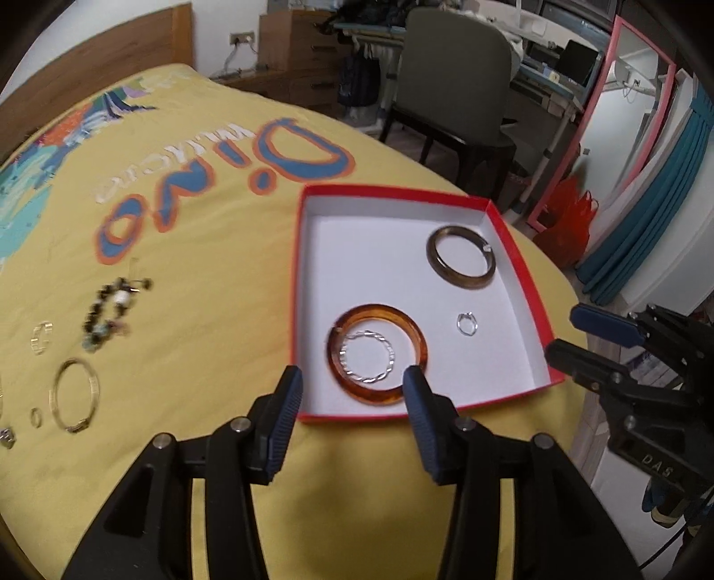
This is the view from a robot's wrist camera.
Q1. Say whether the point at (444, 527) is located less than 250 mm from the camera that shot this. Answer yes or no.
A1. Yes.

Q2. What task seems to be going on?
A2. Sorting jewelry into a box

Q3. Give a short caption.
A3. Gripper over jewelry on a yellow bed

Q4. Quick one: depth of the spot @ (383, 268)? In millimeters, please. Digits only.
A4. 241

Q5. What is the distance between the camera and the point at (262, 518)? In millimeters, please. Digits only.
A5. 123

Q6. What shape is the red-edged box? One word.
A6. Square

